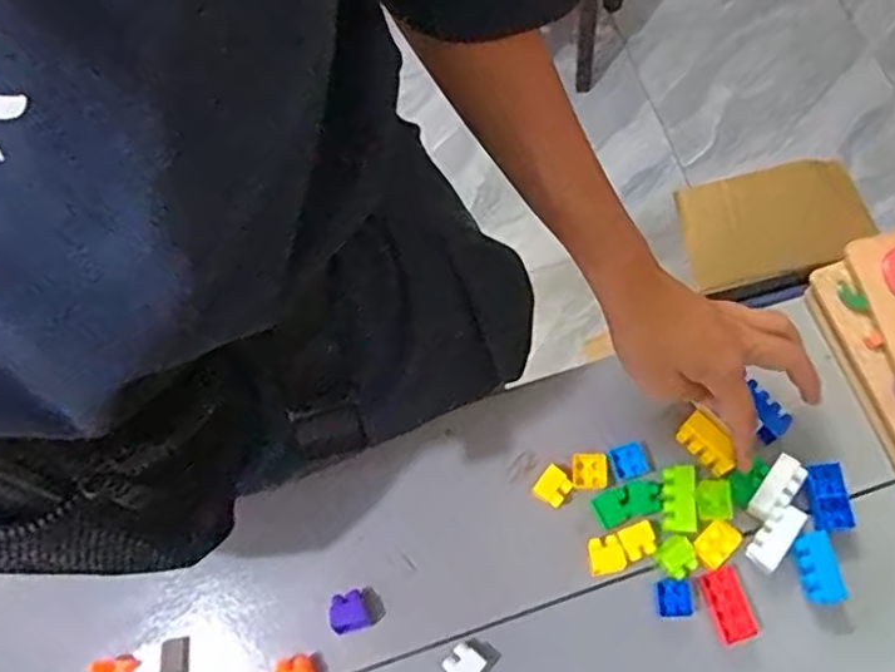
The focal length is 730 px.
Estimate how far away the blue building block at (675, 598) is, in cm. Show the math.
Opposite edges: (670, 578), (670, 618)
True span ≈ 2.3 cm
Span in the image = 618 - 578 = 40 px
Distance = focal length * true span / span in the image = 730 * 2.3 / 40 = 42.0 cm
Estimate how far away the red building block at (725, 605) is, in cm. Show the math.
Opposite edges: (713, 570), (743, 642)
True span ≈ 4.6 cm
Span in the image = sqrt((743 - 713)^2 + (642 - 570)^2) = 78 px
Distance = focal length * true span / span in the image = 730 * 4.6 / 78 = 43.1 cm
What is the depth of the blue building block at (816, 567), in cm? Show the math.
Opposite edges: (807, 532), (830, 605)
True span ≈ 4.6 cm
Span in the image = sqrt((830 - 807)^2 + (605 - 532)^2) = 77 px
Distance = focal length * true span / span in the image = 730 * 4.6 / 77 = 43.6 cm
